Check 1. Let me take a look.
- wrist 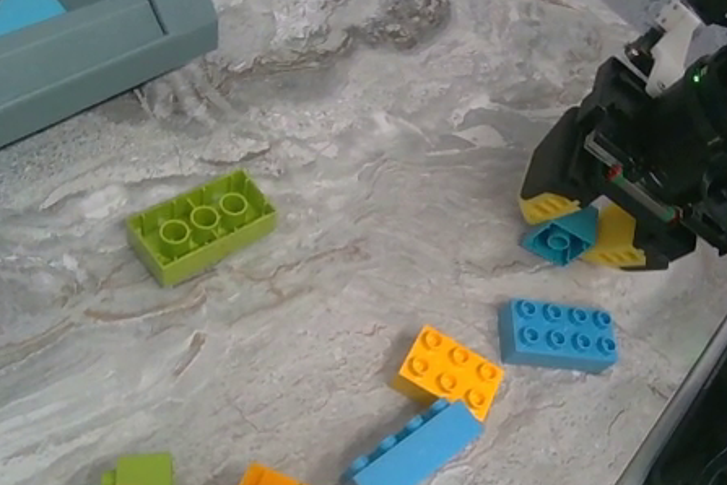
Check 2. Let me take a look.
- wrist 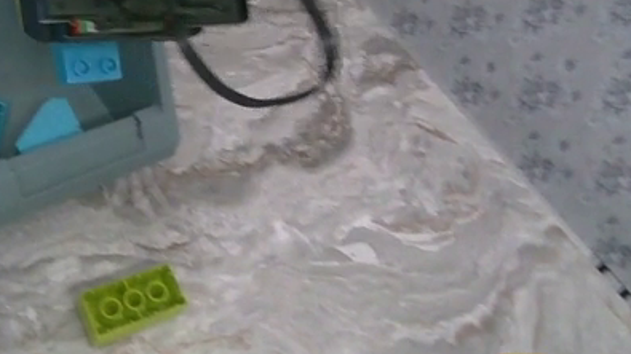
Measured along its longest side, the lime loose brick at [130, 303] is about 7 centimetres.
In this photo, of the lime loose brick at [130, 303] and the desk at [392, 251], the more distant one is the desk.
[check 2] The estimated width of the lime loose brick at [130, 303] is 3 centimetres.
